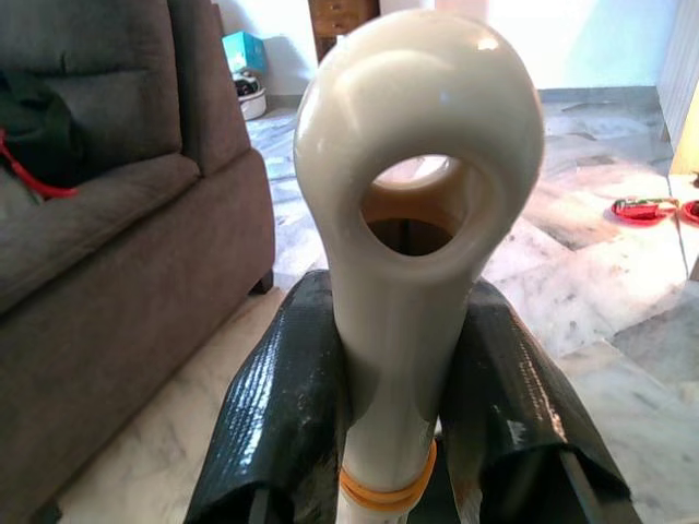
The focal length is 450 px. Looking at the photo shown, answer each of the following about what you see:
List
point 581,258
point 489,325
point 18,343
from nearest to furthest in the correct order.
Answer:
point 489,325
point 18,343
point 581,258

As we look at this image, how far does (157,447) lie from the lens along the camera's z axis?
948mm

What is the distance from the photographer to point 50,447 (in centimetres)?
79.9

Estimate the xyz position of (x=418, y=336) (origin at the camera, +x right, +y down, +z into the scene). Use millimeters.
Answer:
(10, 11, 65)

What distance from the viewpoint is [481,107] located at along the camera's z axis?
6.1 centimetres

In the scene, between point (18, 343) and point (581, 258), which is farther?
point (581, 258)

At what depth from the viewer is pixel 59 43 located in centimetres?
84.6

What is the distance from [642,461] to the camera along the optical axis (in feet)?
2.622

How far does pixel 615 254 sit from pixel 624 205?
9.24 inches

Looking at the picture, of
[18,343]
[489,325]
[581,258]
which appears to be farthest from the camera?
[581,258]

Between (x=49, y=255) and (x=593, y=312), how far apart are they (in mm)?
1180

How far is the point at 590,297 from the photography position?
1134 millimetres

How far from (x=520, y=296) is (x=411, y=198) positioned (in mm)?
1197

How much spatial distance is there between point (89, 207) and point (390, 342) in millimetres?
893

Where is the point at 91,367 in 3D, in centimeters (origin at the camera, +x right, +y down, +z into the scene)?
(-49.3, 19.9, 83.0)

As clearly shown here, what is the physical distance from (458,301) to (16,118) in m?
1.023

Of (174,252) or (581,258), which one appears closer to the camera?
(174,252)

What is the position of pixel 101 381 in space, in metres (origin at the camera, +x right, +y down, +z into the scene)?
(-0.482, 0.229, 0.842)

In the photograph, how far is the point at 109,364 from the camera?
33.42 inches

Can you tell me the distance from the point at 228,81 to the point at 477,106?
1067 mm

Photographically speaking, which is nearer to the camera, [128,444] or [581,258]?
[128,444]

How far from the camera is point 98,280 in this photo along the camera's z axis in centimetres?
82.0

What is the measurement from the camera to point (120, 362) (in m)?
0.865
